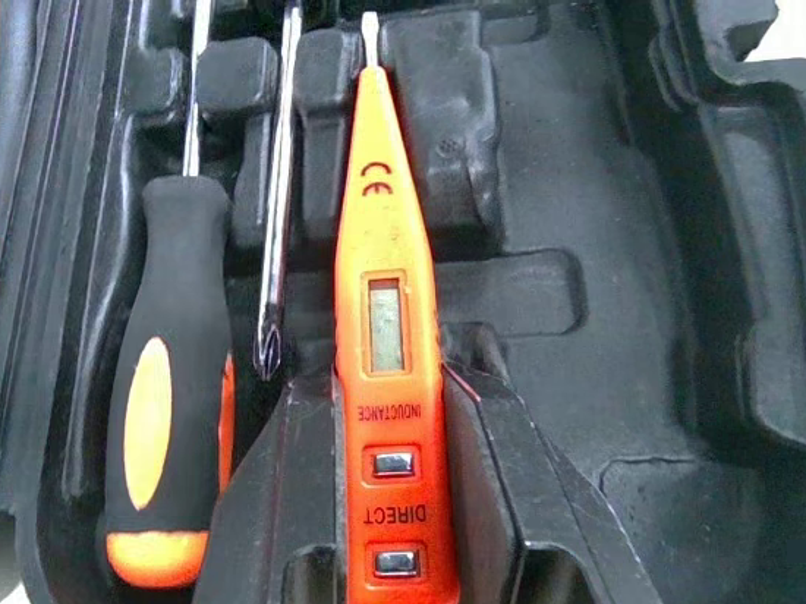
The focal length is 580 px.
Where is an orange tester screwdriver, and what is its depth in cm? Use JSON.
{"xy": [389, 336], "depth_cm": 8.9}
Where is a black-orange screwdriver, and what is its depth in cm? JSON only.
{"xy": [167, 442], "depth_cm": 10.3}
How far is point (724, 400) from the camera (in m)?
0.10
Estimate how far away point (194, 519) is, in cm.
10.0
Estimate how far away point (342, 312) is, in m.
0.09
